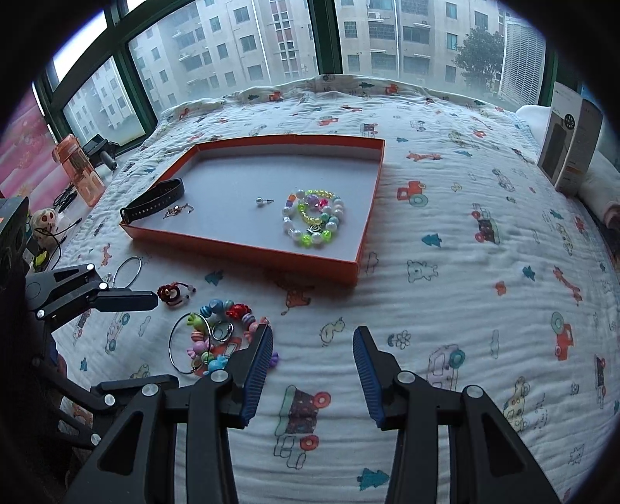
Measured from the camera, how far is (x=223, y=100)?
0.495 metres

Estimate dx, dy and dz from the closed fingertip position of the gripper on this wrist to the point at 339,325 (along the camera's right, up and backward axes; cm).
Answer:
(1.9, -0.4, -3.3)

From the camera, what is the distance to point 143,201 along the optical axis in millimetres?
267

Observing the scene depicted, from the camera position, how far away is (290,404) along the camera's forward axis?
0.134m

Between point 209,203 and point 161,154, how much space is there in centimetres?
32.5

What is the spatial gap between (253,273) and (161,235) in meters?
0.117

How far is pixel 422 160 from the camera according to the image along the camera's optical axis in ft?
0.884

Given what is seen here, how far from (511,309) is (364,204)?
0.561 ft

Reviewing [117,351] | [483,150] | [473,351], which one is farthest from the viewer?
[483,150]

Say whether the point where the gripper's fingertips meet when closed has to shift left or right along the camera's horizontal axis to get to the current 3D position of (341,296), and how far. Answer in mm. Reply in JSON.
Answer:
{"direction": "right", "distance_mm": 22}

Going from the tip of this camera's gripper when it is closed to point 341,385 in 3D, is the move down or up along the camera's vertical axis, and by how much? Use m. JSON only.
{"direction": "down", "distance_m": 0.038}

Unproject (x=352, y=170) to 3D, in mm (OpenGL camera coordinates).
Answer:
(49, 118, -266)

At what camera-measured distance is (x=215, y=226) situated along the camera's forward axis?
0.788 ft

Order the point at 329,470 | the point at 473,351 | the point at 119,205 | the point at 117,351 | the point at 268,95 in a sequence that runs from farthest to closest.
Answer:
the point at 268,95 → the point at 119,205 → the point at 117,351 → the point at 473,351 → the point at 329,470

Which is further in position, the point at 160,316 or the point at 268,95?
the point at 268,95

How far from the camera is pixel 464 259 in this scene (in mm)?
177

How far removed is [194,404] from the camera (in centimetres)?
6.0

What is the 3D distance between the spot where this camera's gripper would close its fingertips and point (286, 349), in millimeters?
39

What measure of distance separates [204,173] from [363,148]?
0.768 ft

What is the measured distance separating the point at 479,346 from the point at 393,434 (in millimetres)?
87

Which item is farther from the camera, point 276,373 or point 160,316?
point 160,316

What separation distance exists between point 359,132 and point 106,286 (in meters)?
0.383

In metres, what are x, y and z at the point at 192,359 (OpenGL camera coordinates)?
(-0.092, -0.071, -0.158)

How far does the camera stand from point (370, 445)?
112mm

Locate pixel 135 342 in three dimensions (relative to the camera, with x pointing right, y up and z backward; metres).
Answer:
(-0.165, -0.070, -0.170)

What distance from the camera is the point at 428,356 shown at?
0.139 meters

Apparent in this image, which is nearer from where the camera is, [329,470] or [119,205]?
[329,470]
